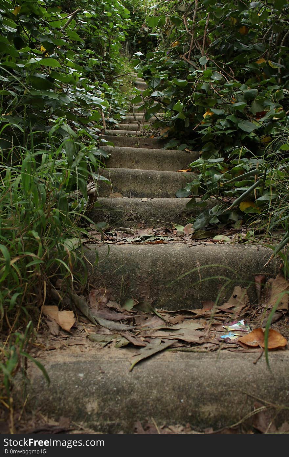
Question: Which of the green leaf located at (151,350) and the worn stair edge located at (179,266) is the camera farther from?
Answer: The worn stair edge

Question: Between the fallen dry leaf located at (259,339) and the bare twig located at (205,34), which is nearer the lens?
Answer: The fallen dry leaf

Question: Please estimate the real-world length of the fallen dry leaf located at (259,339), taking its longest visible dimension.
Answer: 4 inches

